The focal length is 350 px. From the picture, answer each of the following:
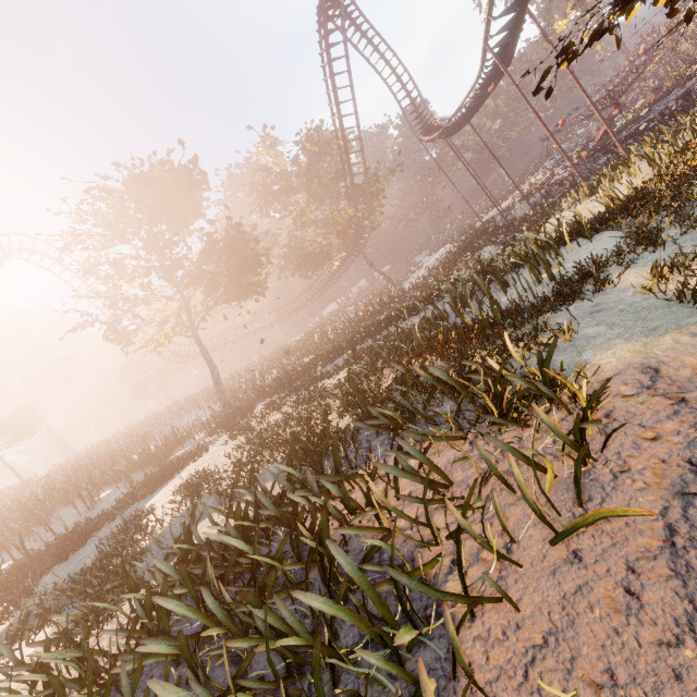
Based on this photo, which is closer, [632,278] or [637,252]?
[632,278]

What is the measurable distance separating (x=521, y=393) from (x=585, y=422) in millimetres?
1009

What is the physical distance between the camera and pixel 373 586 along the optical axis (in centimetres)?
239

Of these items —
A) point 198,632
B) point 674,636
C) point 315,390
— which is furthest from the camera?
point 315,390

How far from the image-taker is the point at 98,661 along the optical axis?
4.11m

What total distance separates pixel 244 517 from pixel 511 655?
3783 mm

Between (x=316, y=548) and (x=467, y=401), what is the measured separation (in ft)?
10.2

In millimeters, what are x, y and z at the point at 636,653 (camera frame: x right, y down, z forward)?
(1391, 1475, 1683)

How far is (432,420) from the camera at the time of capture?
518 centimetres

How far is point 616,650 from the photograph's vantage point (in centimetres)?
173

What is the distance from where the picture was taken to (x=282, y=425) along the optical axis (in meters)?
10.5

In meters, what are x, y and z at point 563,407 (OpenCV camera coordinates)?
(2.22, 0.61, 3.59)

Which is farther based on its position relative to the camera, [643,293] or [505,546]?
[643,293]

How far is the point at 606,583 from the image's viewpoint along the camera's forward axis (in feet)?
6.68

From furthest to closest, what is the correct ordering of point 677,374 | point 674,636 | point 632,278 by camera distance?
1. point 632,278
2. point 677,374
3. point 674,636

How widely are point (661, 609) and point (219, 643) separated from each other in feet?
12.3

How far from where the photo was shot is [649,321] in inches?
183

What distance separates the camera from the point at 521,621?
2092 mm

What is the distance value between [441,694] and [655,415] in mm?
2817

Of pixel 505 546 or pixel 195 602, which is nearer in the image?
pixel 505 546

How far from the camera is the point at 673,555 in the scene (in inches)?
78.5

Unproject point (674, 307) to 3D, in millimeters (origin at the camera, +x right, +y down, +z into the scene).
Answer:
(4332, -542, 4629)

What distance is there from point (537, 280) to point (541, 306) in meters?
2.74
